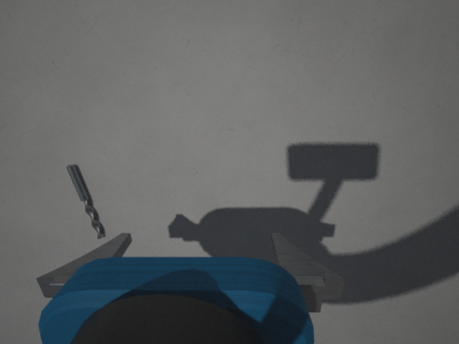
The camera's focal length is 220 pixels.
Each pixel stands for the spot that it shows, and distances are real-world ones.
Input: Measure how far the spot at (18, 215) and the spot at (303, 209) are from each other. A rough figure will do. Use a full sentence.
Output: The actual distance between the spot at (18, 215) and the spot at (303, 209) is close to 11 inches.
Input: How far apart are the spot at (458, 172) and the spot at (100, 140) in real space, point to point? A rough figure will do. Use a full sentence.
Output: In the real scene, the spot at (458, 172) and the spot at (100, 140) are separated by 12 inches, point to point.
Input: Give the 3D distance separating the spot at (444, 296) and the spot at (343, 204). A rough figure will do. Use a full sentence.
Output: The direct distance between the spot at (444, 296) and the spot at (343, 204) works out to 7 inches.
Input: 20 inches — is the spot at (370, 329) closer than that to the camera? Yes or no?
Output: yes
